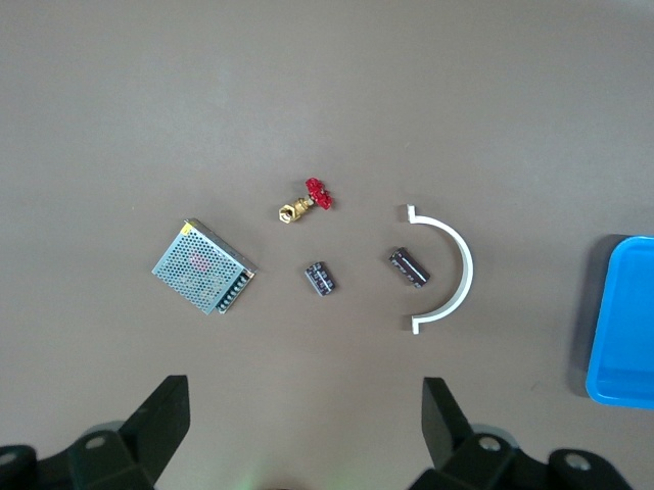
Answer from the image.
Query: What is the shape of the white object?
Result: A curved arc, like a bow
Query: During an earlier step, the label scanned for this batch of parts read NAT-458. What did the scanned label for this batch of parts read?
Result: The scanned label read NAT-458.
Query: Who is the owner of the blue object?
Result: The photo cannot tell.
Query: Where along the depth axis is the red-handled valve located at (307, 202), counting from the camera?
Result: ~58.0 centimetres
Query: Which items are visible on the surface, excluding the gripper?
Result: The surface holds a perforated metal power supply, a brass valve with a red handle, two dark cylindrical components, a white curved handle and a blue tray.
